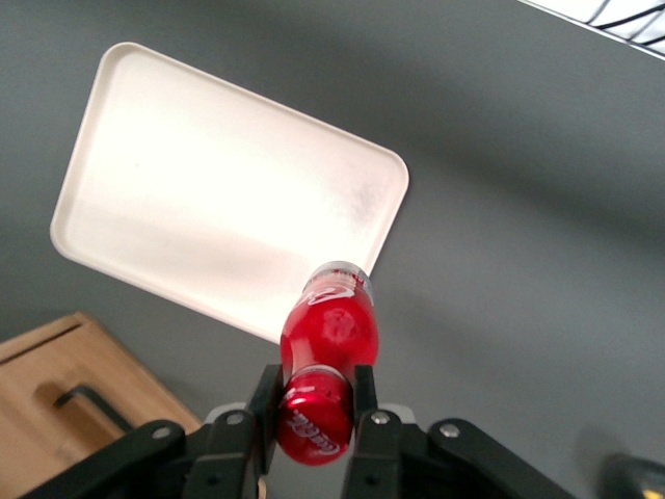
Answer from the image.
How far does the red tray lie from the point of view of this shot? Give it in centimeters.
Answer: Red tray not visible
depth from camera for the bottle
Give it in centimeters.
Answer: 17.9 centimeters
